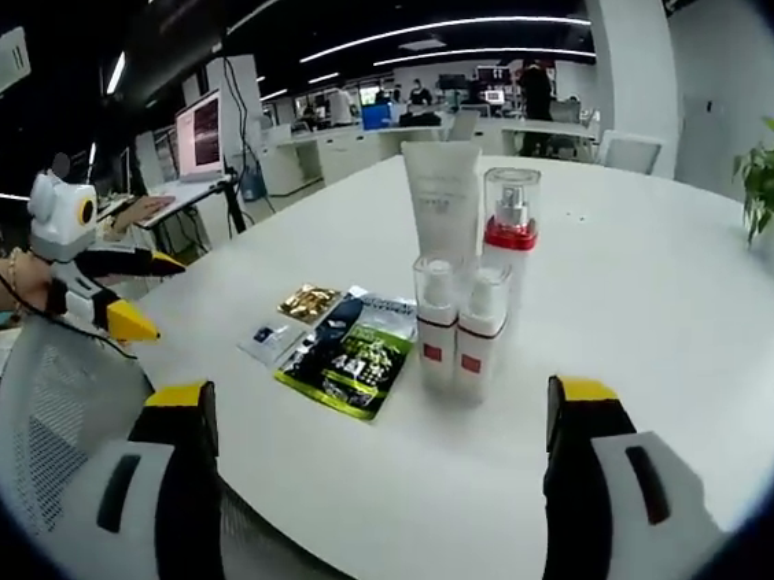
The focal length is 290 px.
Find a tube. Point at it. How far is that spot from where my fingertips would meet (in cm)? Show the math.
Where the fingertips would meet: pixel (404, 374), depth ≈ 12.8 cm
Tube: pixel (442, 207), depth ≈ 21.0 cm
Ahead = object depth − fingertip depth = 21.0 − 12.8 = 8.2 cm
Right of the fingertips ≈ 3.4 cm
Down from the fingertips ≈ -9.1 cm
Straight-line distance = √(ahead² + right² + down²) = √(8.2² + 3.4² + (-9.1)²) = 12.7 cm
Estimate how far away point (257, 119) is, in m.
3.69
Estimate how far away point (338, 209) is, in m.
0.69
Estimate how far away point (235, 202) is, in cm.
84.3
